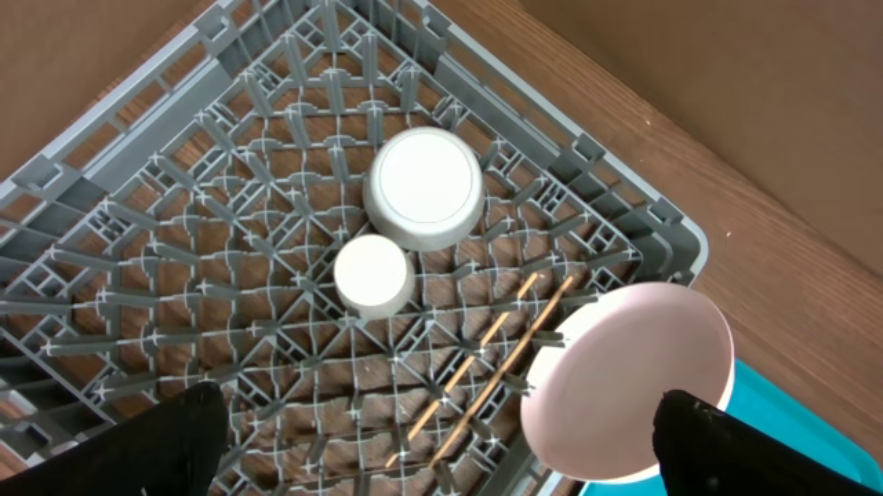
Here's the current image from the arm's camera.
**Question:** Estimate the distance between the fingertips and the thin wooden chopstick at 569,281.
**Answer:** 41 cm

